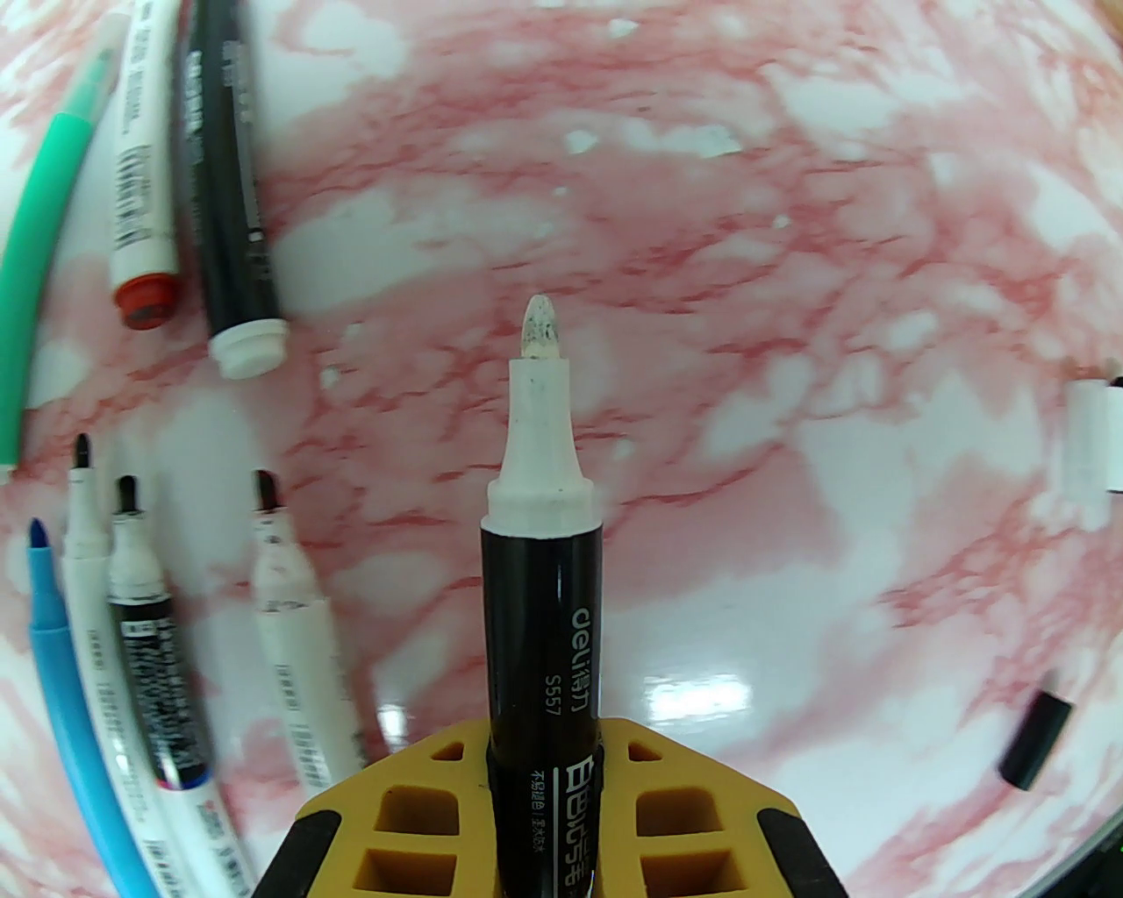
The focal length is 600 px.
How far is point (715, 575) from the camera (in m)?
0.113
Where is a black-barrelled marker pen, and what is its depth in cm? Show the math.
Pixel: (540, 525)
Opposite edges: (484, 597), (600, 596)
Span in pixels = sqrt((600 - 484)^2 + (597 - 596)^2) = 116 px
Actual span ≈ 1.4 cm
Depth = focal length * actual span / span in pixels = 600 * 1.4 / 116 = 7.2 cm
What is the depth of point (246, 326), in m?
0.096
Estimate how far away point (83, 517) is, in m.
0.095
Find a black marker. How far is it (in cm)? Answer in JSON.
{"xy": [243, 310], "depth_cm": 9.5}
